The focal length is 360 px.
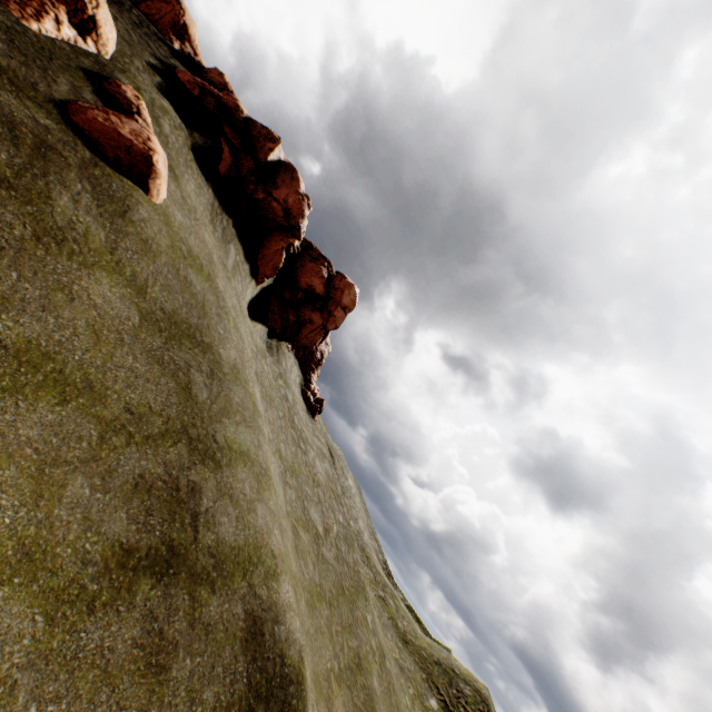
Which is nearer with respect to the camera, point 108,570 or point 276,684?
point 108,570

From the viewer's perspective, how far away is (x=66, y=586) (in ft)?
20.7

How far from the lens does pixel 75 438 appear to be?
737 cm

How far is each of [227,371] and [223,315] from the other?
8.57 feet

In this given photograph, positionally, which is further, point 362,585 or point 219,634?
point 362,585

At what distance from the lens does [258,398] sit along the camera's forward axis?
16.2 m

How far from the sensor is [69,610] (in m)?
6.22

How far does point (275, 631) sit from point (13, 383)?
915 centimetres

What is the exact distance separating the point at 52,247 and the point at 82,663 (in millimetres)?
8160

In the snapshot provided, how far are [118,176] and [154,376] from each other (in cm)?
595

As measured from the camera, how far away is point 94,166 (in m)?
9.68

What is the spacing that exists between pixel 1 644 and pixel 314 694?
10340mm

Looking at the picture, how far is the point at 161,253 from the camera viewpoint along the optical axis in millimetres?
11414

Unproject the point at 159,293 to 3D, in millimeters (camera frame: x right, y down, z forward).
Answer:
(-6059, -1939, 10984)

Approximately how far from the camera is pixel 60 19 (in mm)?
11539

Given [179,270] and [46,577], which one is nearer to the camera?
[46,577]

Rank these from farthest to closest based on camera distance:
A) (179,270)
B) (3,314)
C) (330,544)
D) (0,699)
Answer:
(330,544) → (179,270) → (3,314) → (0,699)

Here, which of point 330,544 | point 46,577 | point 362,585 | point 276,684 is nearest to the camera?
point 46,577

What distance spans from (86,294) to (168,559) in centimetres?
649

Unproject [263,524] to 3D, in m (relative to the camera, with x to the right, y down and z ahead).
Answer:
(-3.11, 5.64, 11.91)

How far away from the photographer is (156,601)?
7.60 meters

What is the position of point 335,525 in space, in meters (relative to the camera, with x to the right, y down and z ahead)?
(-1.37, 11.33, 23.77)

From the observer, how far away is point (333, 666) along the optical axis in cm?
1544
